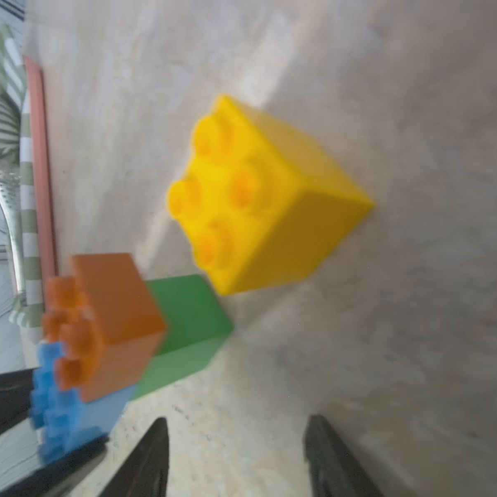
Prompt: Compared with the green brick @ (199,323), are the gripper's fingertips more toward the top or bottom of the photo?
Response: Bottom

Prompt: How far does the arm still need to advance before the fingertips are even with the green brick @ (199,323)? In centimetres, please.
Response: Approx. 2.6 cm

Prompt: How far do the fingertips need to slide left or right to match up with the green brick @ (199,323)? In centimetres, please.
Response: 1.8 cm left

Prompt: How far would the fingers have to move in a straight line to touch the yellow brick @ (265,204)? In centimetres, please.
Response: Approx. 7.4 cm

